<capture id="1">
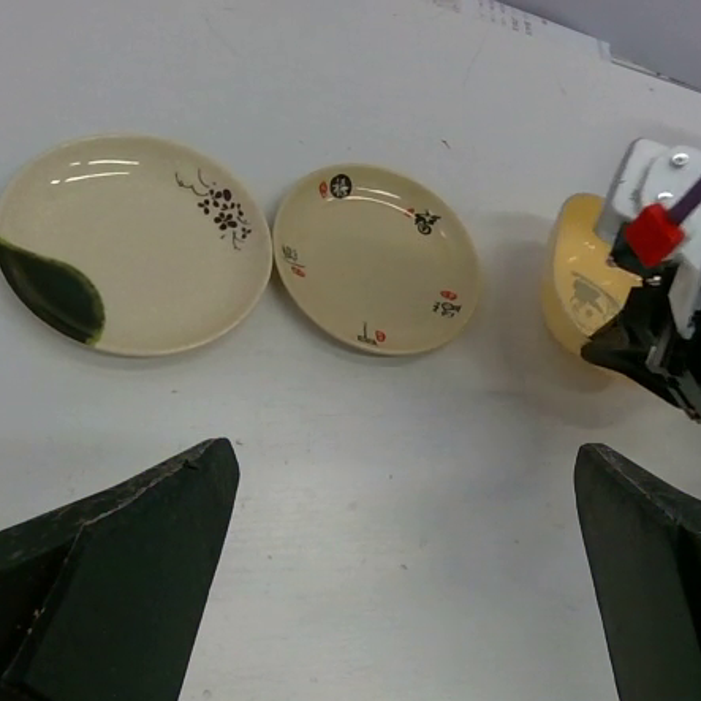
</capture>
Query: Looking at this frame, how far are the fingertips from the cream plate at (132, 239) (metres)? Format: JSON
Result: {"value_m": 0.305}
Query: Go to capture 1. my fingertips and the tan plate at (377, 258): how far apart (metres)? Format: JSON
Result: {"value_m": 0.315}
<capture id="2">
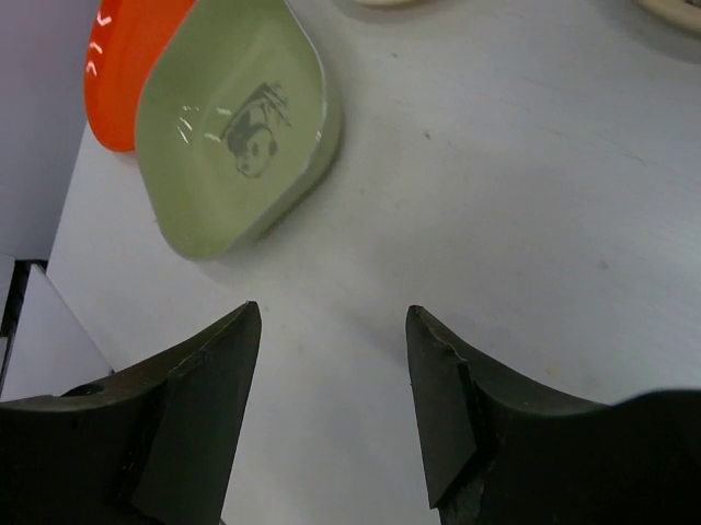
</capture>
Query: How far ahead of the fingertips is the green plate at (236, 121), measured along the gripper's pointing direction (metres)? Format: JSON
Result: {"value_m": 0.168}
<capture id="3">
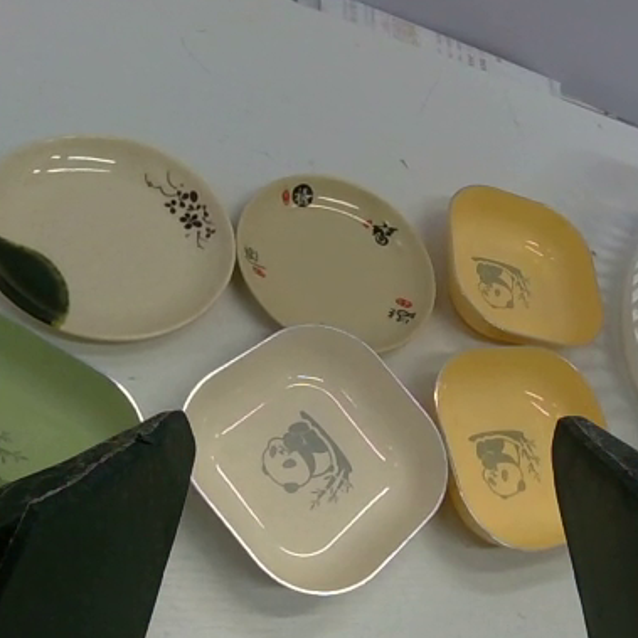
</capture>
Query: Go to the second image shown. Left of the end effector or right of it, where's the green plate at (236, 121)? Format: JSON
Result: {"value": "left"}
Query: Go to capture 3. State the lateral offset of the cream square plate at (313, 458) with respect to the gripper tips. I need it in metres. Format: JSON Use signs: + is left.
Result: {"left_m": 0.045}
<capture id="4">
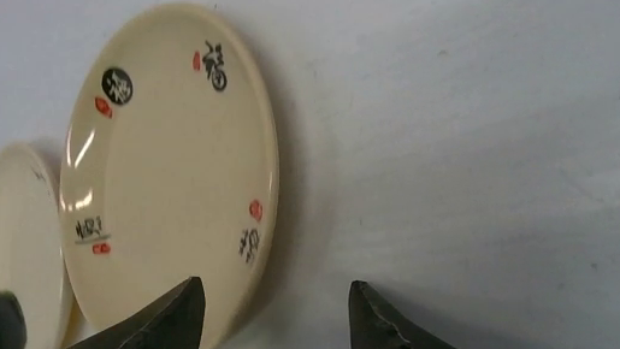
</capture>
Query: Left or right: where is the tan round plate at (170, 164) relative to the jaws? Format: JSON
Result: {"value": "left"}
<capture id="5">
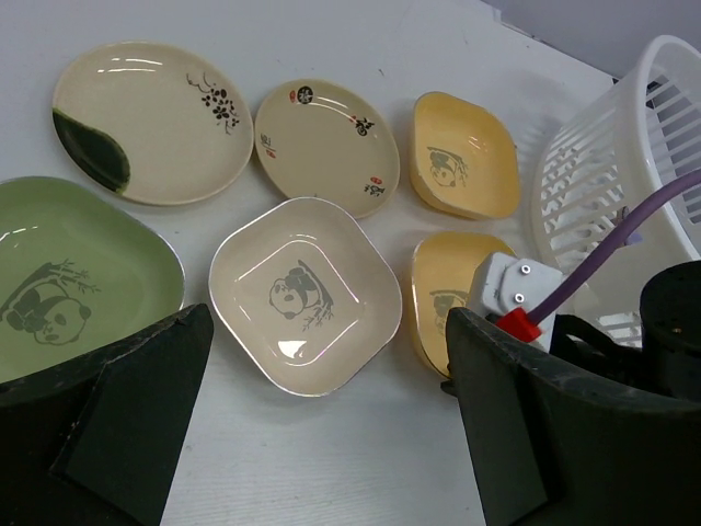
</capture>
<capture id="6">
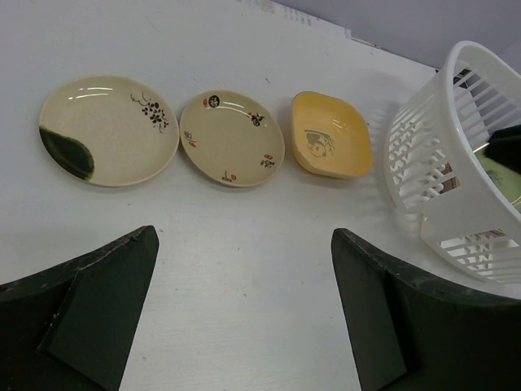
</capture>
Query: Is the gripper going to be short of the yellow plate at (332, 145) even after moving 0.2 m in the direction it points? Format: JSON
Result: {"value": true}
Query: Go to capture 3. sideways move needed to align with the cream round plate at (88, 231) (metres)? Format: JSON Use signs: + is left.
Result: {"left_m": 0.187}
